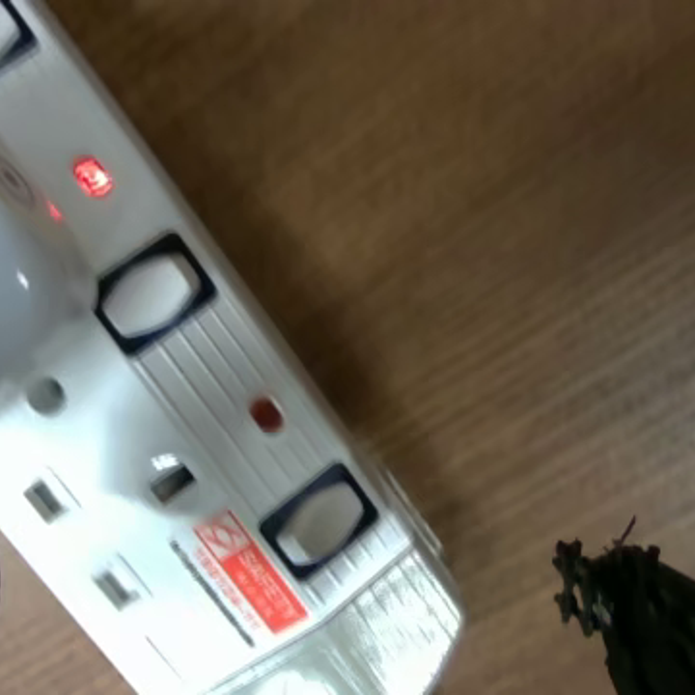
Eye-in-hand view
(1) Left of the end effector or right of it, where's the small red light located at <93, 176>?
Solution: left
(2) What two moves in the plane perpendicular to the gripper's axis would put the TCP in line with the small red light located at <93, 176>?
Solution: 3.7 cm to the left / 5.2 cm up
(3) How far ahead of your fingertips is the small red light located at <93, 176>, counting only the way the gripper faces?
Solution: 4.2 cm
